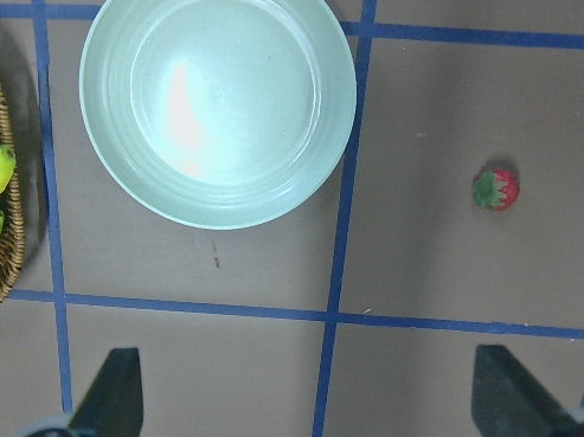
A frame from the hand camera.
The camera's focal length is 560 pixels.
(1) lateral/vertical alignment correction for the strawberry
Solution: The sideways and vertical offset from the gripper's axis to the strawberry is 15 centimeters right and 1 centimeter up.
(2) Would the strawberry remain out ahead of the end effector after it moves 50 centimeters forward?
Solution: nope
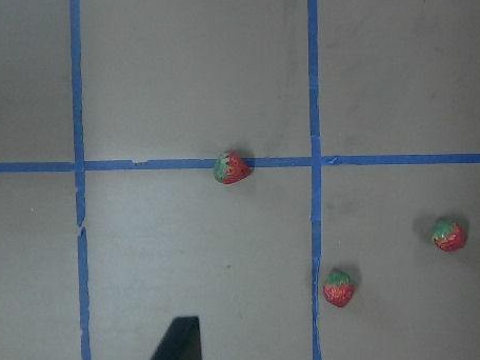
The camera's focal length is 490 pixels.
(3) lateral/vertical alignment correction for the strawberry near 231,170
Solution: The sideways and vertical offset from the gripper's axis to the strawberry near 231,170 is 9 centimeters left and 0 centimeters up.
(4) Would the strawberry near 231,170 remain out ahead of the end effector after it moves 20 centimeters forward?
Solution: yep
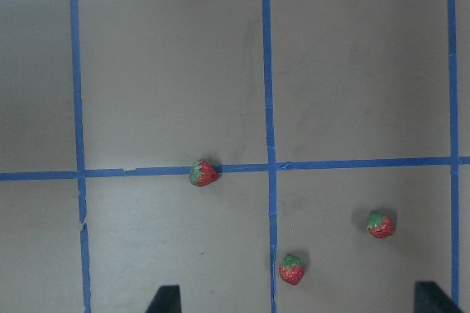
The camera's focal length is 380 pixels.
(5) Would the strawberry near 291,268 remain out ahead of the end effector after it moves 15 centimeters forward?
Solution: yep
